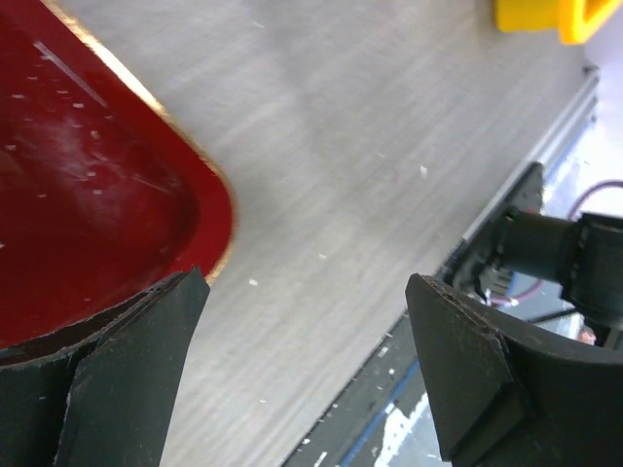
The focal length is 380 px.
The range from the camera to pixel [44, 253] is 13.3 cm.
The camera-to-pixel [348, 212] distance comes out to 23.9 cm.
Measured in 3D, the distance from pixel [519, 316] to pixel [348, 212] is 37.0 cm.
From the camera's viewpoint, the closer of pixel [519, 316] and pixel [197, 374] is pixel [197, 374].
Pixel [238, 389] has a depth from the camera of 21.1 cm.
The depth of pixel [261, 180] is 19.0 cm.
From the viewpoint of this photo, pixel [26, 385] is 5.8 cm away.
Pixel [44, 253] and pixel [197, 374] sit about 9.2 cm from each other.
